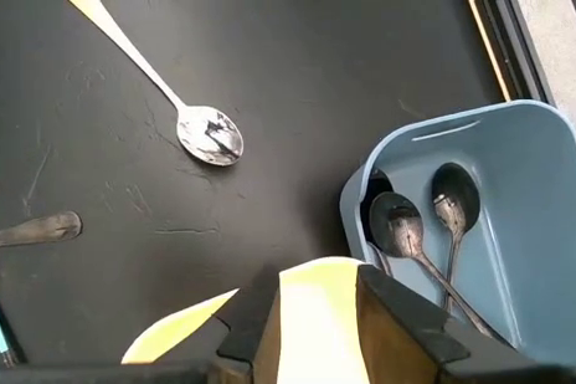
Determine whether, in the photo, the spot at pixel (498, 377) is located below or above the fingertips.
below

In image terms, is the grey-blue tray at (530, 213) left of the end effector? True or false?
false

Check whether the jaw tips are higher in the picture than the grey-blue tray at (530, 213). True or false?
false

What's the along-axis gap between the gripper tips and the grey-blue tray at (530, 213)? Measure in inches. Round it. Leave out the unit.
7

